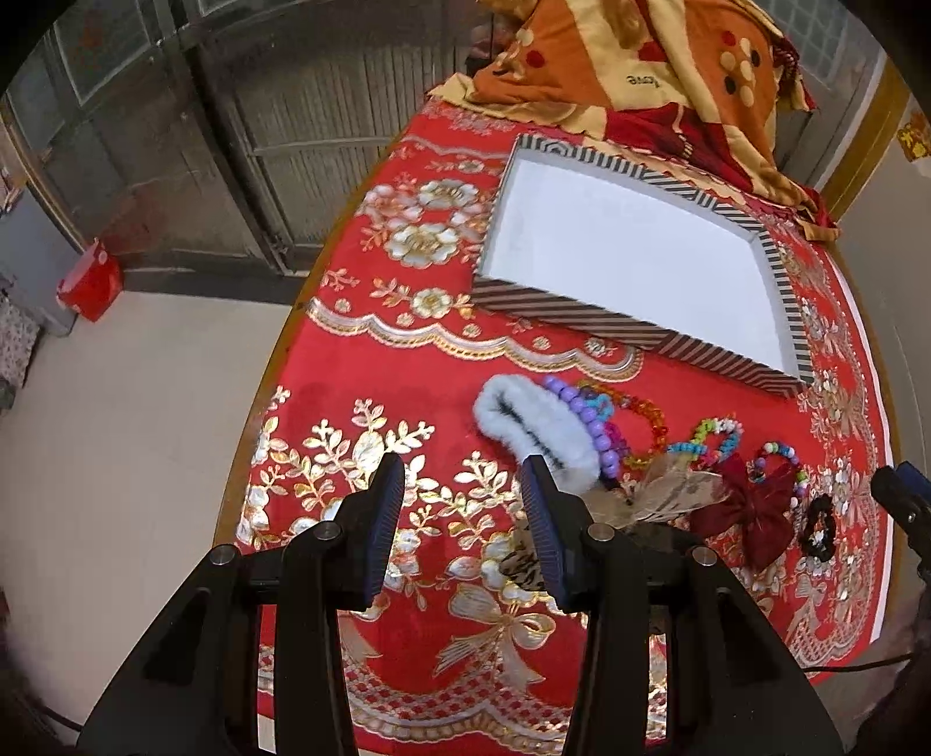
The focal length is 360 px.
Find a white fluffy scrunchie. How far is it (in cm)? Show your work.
Position in the image: (515, 410)
Endpoints: (484, 386), (598, 477)
Size in pixels = sqrt((598 - 484)^2 + (477 - 386)^2) = 146 px
Physical size ≈ 8.0 cm
Distance from the camera = focal length * physical size / size in pixels = 360 * 8.0 / 146 = 19.7 cm
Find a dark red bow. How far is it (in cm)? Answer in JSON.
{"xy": [754, 505], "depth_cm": 18.7}
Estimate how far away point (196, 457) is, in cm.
101.4
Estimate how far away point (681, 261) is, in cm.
29.7
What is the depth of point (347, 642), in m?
0.173
